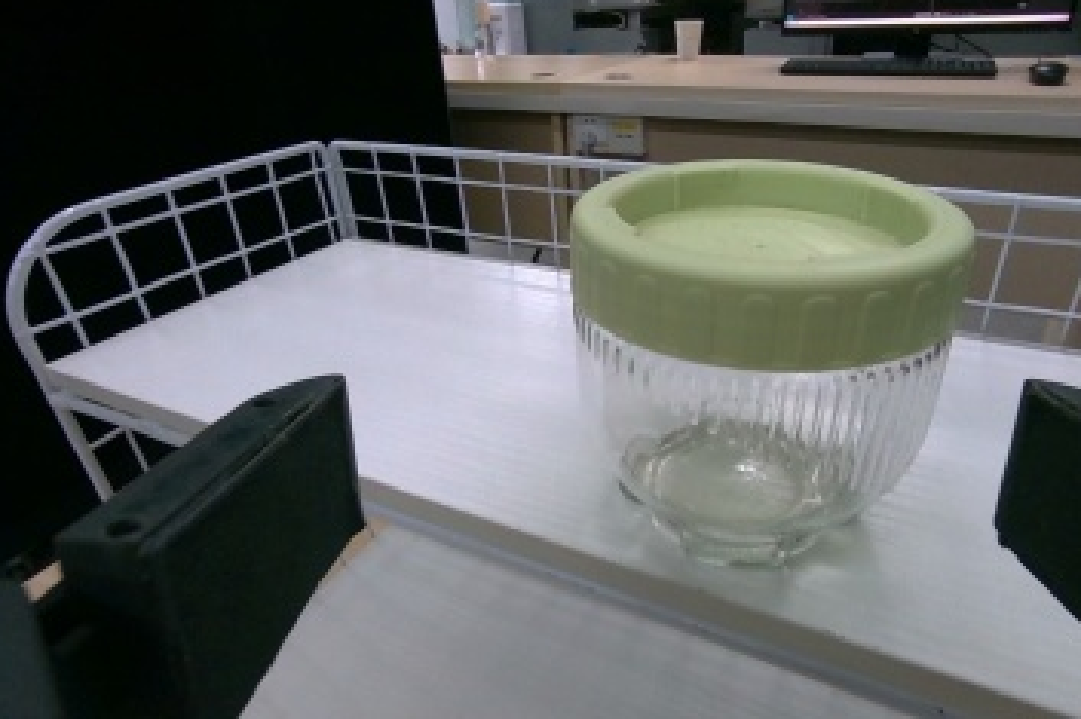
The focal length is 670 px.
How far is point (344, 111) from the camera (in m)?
1.053
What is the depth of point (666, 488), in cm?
13.4
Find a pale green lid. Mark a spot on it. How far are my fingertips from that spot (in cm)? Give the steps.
Where the fingertips would meet: at (664, 390), depth ~ 11.2 cm
Pale green lid: at (757, 264), depth ~ 10.6 cm
Ahead = object depth - fingertip depth = 10.6 - 11.2 = -0.6 cm
Right of the fingertips ~ 1.4 cm
Down from the fingertips ~ -2.0 cm
Distance = sqrt(ahead**2 + right**2 + down**2) = sqrt((-0.6)**2 + 1.4**2 + (-2.0)**2) = 2.5 cm
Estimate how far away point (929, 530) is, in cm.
15.5
